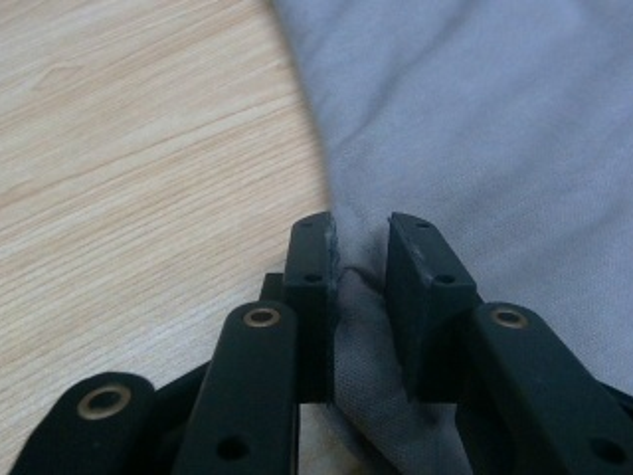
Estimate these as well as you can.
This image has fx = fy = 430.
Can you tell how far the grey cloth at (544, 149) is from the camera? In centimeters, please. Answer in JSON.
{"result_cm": 11.9}
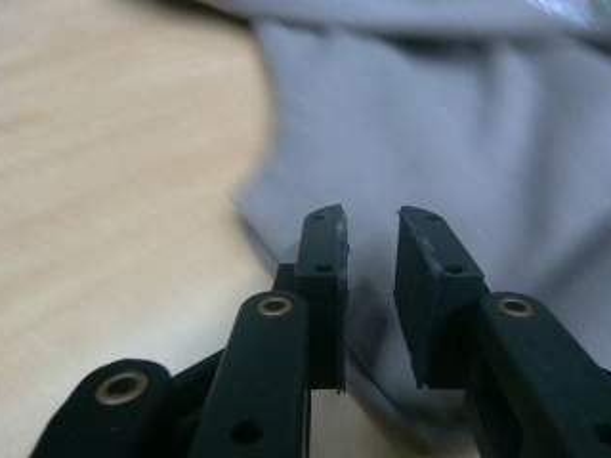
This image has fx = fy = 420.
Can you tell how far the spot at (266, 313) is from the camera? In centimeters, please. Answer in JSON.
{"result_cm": 7.0}
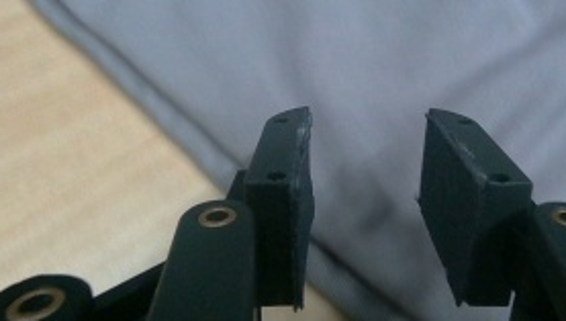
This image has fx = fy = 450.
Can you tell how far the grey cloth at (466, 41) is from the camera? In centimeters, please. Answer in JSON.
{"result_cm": 14.7}
